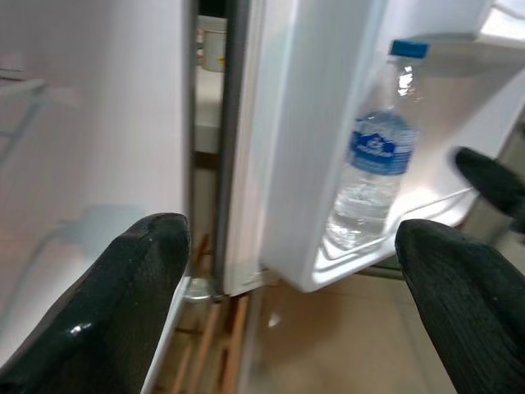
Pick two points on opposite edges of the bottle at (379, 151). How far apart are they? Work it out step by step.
Physical span ≈ 20.4 cm
Edges: (352, 248), (411, 41)
Apparent span = sqrt((411 - 352)^2 + (248 - 41)^2) = 215 px
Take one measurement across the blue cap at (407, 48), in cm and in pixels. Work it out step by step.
Physical span ≈ 2.9 cm
Edges: (390, 46), (427, 51)
Apparent span = sqrt((427 - 390)^2 + (51 - 46)^2) = 37 px
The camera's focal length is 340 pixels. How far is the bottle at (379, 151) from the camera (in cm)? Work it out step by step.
Depth = focal length * physical span / apparent span = 340 * 20.4 / 215 = 32.3 cm
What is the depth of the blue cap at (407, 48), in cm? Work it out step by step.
Depth = focal length * physical span / apparent span = 340 * 2.9 / 37 = 26.6 cm
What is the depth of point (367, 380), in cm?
94.3
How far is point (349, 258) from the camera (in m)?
0.35
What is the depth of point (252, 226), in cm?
32.4
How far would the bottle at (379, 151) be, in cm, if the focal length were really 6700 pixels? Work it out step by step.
Depth = focal length * physical span / apparent span = 6700 * 20.4 / 215 = 635.7 cm
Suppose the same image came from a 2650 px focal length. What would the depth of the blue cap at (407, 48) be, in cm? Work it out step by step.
Depth = focal length * physical span / apparent span = 2650 * 2.9 / 37 = 207.7 cm
